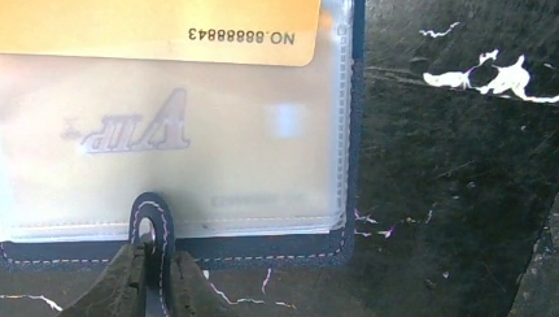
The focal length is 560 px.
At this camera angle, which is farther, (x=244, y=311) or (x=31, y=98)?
(x=244, y=311)

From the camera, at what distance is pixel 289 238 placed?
0.156 m

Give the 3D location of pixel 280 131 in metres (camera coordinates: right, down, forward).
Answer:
(0.000, -0.007, 0.146)

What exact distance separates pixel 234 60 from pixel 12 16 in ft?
0.178

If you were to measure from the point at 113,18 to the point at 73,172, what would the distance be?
0.135 ft

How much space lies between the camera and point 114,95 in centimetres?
13.7

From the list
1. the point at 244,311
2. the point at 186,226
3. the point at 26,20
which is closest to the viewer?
the point at 26,20

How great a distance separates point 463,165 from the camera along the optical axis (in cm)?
16.5

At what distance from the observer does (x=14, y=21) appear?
12.7cm

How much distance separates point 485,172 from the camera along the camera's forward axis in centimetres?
16.7

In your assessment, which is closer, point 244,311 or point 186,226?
point 186,226

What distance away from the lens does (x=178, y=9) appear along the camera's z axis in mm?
132

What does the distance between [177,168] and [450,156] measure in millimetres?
74

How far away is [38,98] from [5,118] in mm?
11

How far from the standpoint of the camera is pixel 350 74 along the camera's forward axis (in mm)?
149

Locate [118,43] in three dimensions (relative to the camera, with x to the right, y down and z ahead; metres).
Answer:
(-0.039, -0.028, 0.133)

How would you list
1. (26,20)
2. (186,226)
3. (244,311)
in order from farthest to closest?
(244,311) → (186,226) → (26,20)

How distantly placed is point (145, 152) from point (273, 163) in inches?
1.30

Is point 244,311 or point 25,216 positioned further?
point 244,311

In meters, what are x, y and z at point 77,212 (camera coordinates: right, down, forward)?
(-0.055, 0.015, 0.146)

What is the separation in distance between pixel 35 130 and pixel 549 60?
132 millimetres

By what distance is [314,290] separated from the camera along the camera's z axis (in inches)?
6.79

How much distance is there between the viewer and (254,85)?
0.141m
